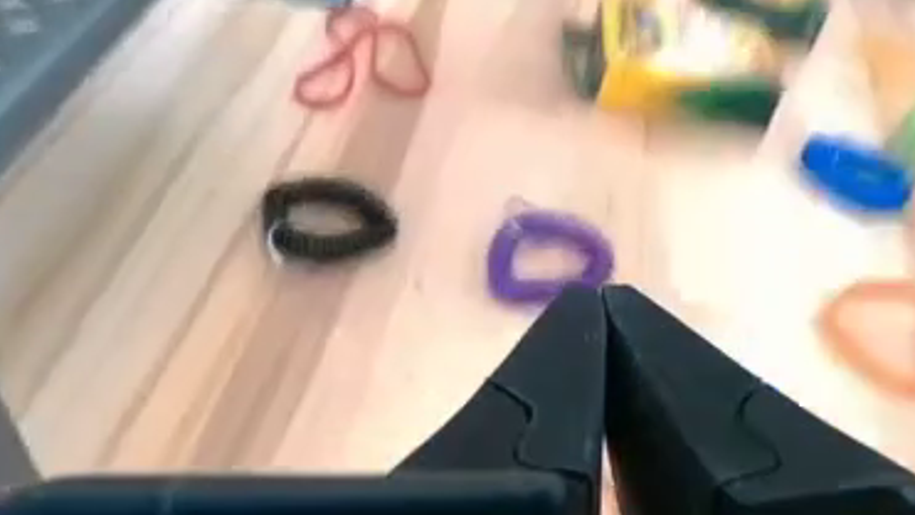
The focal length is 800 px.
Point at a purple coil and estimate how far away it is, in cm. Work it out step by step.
Pixel: (536, 227)
Opposite edges: (490, 266), (608, 242)
Size in the image = sqrt((608 - 490)^2 + (266 - 242)^2) = 120 px
True size ≈ 5.4 cm
Depth = focal length * true size / size in the image = 800 * 5.4 / 120 = 36.0 cm
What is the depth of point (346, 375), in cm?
29.2
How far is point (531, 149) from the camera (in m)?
0.40
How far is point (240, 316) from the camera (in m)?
0.30
